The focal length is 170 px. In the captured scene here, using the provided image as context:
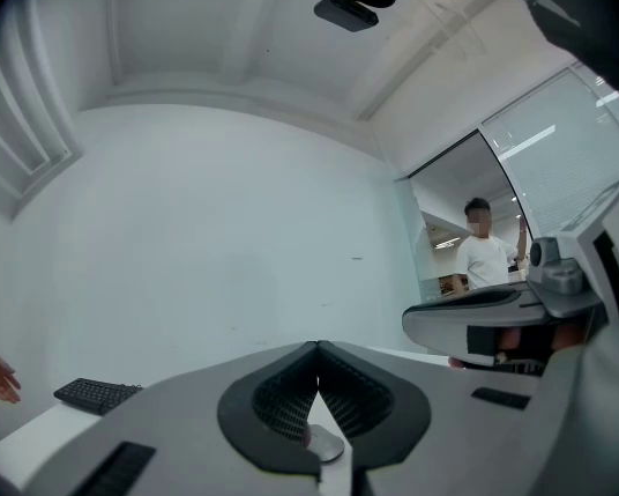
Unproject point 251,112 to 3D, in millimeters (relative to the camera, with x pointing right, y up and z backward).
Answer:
(-536, 1230, -1342)

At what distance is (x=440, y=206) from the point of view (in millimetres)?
2383

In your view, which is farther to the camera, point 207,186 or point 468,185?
point 468,185

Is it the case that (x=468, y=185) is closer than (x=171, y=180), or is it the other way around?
(x=171, y=180)

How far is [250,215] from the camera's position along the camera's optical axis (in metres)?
0.903

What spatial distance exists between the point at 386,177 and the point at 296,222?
123.2 centimetres

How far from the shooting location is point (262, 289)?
0.820 meters

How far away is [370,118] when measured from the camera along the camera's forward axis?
8.120 feet

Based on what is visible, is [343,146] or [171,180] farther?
[343,146]

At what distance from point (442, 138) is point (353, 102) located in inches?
52.87

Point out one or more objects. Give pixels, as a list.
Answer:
- mouse (326,442)
- black keyboard (97,394)

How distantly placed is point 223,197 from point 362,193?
1.038 m

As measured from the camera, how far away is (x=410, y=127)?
6.615 feet

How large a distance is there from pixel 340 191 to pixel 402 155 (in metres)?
1.694

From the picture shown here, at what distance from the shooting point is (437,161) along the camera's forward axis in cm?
205.3

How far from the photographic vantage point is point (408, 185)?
186.1cm

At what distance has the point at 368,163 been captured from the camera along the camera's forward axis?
1.588 meters

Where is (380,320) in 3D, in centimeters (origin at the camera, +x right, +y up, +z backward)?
(48.5, -49.7, -107.7)
